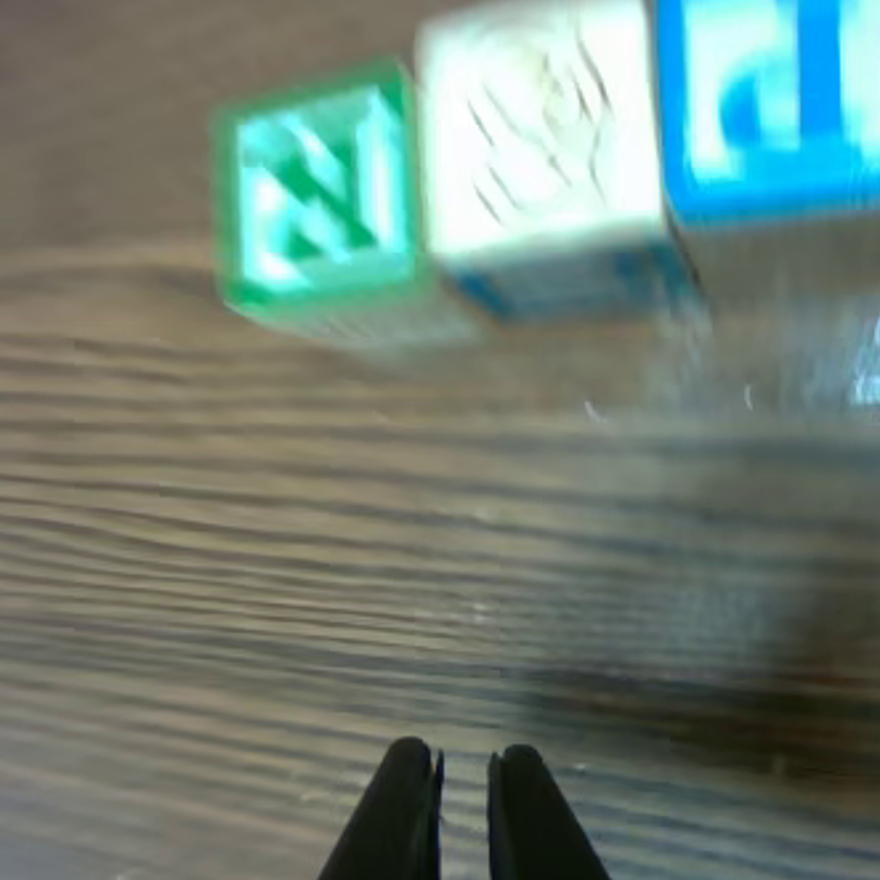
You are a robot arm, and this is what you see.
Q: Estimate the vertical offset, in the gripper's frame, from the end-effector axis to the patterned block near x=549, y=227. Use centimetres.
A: Shift 5.5 centimetres up.
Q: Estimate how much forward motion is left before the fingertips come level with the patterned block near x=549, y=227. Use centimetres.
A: 3.5 centimetres from the fingertips.
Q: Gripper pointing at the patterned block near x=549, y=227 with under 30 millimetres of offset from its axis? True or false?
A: False
